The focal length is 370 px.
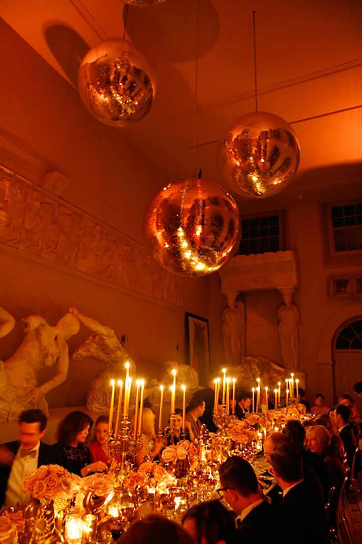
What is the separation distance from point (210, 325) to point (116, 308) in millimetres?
5076

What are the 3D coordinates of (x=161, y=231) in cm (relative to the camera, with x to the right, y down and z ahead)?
(-13, -26, 241)

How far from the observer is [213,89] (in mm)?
7008

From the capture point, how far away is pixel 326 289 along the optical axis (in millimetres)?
10656

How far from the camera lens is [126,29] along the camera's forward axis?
5746 millimetres

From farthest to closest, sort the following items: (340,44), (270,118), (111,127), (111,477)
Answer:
(111,127), (340,44), (270,118), (111,477)

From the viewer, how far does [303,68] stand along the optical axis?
635cm

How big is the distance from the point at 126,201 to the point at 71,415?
546cm

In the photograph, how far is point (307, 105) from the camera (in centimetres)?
737

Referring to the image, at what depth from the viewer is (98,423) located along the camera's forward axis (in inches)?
156

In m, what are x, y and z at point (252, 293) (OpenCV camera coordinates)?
(2.22, 0.67, 11.70)

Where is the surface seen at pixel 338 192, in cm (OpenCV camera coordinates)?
(462, -232, 1099)

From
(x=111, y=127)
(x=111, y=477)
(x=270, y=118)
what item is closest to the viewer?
(x=111, y=477)

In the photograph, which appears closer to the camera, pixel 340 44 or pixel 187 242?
pixel 187 242

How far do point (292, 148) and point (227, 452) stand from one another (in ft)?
8.97

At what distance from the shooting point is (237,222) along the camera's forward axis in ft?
8.16

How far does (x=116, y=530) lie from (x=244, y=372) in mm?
8696

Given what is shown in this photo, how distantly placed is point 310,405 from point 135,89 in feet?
31.4

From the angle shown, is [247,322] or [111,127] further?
[247,322]

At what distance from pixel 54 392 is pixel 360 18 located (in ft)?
23.3

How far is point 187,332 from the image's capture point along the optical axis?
10195 millimetres

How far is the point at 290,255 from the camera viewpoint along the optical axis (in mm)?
10656

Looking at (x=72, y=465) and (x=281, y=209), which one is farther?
(x=281, y=209)
